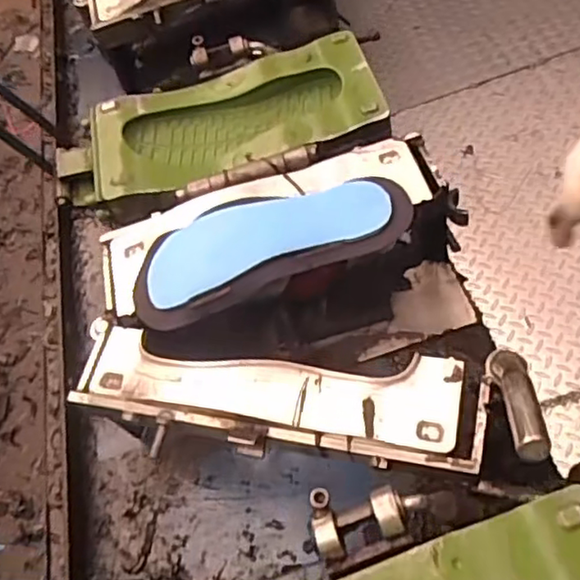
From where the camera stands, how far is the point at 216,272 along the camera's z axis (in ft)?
1.978

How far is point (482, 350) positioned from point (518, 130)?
1.231 meters

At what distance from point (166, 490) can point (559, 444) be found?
87.9 cm

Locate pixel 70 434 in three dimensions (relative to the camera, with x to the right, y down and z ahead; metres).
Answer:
(-0.254, 0.166, 0.766)

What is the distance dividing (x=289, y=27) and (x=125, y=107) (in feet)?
1.408

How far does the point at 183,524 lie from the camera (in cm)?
68.7

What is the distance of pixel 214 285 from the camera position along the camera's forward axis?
602mm

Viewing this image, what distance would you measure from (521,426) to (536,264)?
1.139m

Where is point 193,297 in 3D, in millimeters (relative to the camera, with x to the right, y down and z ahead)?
(-91, 6, 605)

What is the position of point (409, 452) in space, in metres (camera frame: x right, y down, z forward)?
(0.097, 0.130, 0.520)

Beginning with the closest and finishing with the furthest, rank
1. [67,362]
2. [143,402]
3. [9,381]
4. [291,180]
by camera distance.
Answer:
[143,402]
[291,180]
[67,362]
[9,381]

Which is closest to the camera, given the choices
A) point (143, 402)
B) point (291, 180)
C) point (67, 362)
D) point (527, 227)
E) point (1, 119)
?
point (143, 402)

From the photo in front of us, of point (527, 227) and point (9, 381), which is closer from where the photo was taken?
point (9, 381)

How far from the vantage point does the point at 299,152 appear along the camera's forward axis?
0.692 meters

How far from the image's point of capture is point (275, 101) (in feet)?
2.625

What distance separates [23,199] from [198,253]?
2.134 feet

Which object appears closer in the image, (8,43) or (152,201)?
(152,201)

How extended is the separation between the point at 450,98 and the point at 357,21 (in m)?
0.533

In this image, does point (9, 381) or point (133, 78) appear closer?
point (9, 381)

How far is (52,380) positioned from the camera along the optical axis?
2.689ft

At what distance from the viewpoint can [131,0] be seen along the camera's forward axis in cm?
95.6

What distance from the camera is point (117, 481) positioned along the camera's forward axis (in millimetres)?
729

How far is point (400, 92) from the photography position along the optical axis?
1.873 meters
